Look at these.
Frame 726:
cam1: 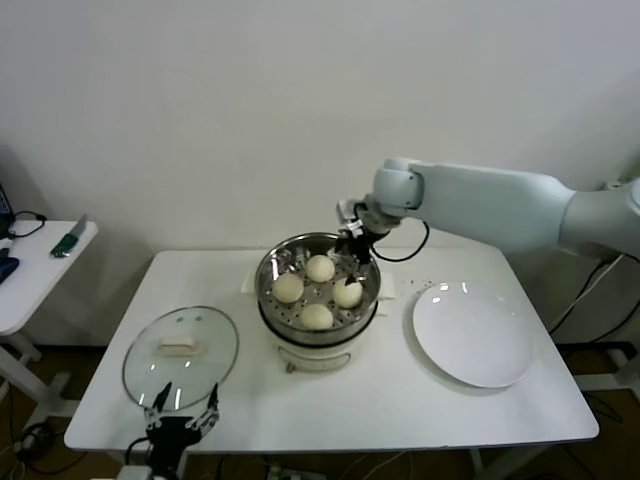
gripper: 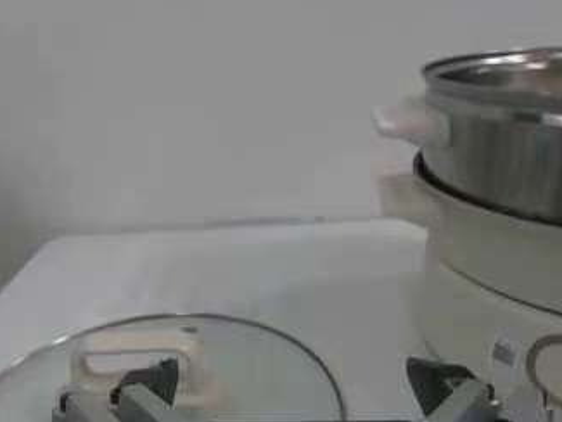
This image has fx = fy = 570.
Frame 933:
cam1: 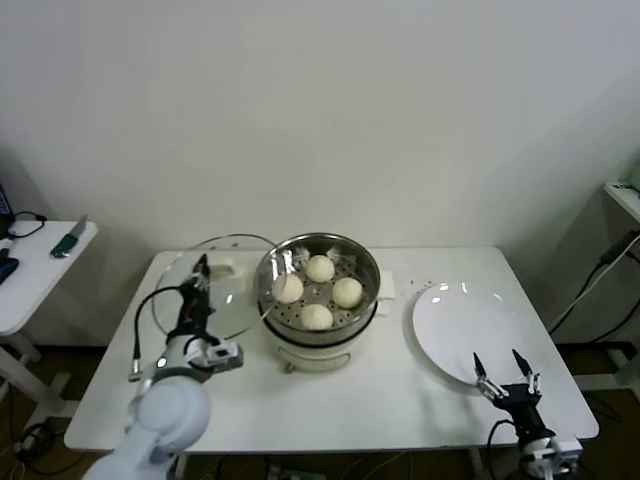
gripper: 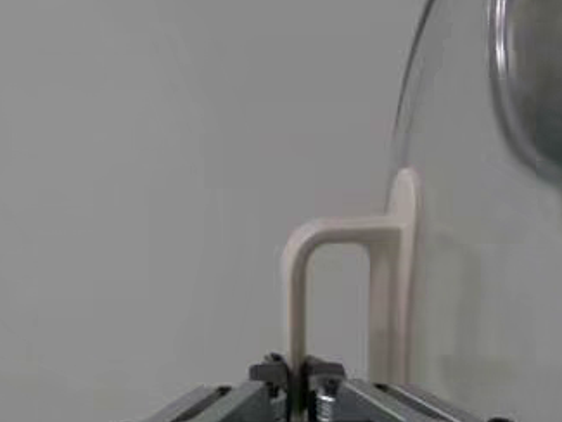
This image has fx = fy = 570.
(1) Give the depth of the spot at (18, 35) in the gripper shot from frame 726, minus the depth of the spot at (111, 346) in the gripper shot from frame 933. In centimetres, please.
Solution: 9.3 centimetres
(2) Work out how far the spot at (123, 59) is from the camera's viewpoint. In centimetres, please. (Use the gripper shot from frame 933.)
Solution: ~53.6 centimetres
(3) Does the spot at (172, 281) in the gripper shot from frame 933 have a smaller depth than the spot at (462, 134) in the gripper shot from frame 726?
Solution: no
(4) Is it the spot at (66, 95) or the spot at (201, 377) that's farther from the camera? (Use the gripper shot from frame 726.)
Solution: the spot at (66, 95)
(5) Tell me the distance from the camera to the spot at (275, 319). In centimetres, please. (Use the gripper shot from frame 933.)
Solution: ~57.1 centimetres
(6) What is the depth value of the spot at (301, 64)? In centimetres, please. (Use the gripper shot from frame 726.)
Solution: ~68.5 centimetres
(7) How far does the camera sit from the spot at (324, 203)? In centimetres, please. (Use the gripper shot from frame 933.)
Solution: ~55.5 centimetres
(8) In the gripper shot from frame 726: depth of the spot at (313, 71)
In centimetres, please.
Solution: ~68.7 centimetres
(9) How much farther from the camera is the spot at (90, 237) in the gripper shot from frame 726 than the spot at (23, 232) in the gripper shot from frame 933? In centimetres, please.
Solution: 17.2 centimetres
